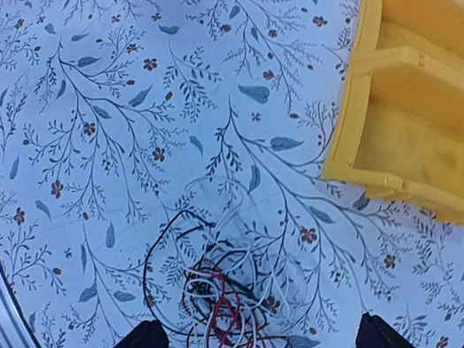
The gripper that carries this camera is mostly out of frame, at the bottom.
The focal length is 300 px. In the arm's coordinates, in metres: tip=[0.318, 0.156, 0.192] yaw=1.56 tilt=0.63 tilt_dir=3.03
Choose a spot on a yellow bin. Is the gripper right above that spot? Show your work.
Yellow bin: pixel (425, 129)
Spot straight below the gripper: (245, 273)
Error right in the image ≈ 0.200 m
Error up in the image ≈ 0.142 m
Image right, in the arm's axes = (cos(yaw), sin(yaw)) = (cos(1.56), sin(1.56)) = (0.011, 1.000)
Image up, in the arm's axes = (-sin(yaw), cos(yaw)) = (-1.000, 0.011)
Move = error right * image right + error up * image up = 0.200 * (0.011, 1.000) + 0.142 * (-1.000, 0.011) = (-0.140, 0.202) m
New position = tip + move = (0.318, 0.156) + (-0.140, 0.202) = (0.178, 0.358) m
Length of the move = sqrt((-0.140)^2 + 0.202^2) = 0.246 m
Lined up (within 0.02 m)? 0.246 >= 0.02, so no
